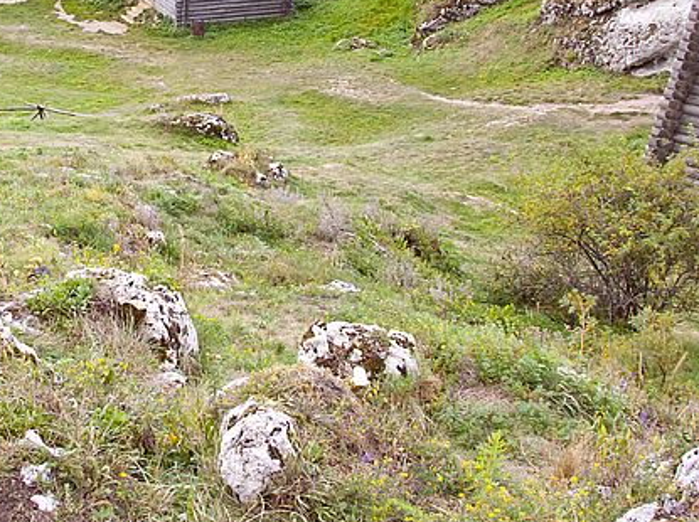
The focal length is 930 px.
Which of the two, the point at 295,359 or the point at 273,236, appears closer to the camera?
the point at 295,359

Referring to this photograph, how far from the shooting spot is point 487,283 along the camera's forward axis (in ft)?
46.7

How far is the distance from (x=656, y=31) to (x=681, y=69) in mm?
6104

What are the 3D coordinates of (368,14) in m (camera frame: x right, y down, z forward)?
(0.64, -8.77, 33.08)

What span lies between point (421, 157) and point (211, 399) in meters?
14.5

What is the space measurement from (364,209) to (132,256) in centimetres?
556

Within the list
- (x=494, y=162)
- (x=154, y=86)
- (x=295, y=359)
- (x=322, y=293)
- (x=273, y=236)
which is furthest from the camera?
(x=154, y=86)

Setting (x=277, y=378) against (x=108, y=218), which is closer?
(x=277, y=378)

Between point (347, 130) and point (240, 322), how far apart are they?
14300 mm

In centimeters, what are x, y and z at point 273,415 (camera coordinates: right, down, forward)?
(-56, 111, 689)

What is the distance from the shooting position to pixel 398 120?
2440 cm

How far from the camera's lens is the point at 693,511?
5993mm

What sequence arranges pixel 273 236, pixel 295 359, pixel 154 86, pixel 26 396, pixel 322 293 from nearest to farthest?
pixel 26 396 < pixel 295 359 < pixel 322 293 < pixel 273 236 < pixel 154 86

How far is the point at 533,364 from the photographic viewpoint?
926 cm

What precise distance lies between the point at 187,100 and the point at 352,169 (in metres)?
6.68

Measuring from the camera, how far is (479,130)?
2277 cm

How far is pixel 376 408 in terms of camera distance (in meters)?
7.84

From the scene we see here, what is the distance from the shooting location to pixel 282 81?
2776 cm

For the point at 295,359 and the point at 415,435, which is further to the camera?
the point at 295,359

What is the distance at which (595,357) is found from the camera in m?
11.0

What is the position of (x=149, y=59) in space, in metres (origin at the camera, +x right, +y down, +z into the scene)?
(-6.64, -6.69, 30.14)

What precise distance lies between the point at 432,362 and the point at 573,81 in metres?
17.6

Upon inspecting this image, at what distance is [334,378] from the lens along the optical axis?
312 inches
